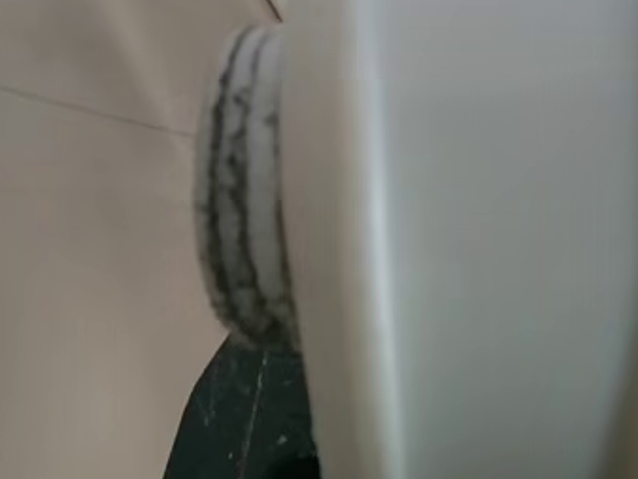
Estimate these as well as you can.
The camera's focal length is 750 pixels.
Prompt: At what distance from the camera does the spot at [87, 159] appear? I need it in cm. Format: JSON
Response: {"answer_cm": 27.0}

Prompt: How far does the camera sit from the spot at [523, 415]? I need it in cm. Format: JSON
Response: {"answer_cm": 5.6}

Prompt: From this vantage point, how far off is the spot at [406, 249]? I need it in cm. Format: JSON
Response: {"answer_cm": 5.3}

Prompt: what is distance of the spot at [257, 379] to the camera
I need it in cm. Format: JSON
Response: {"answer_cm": 7.3}

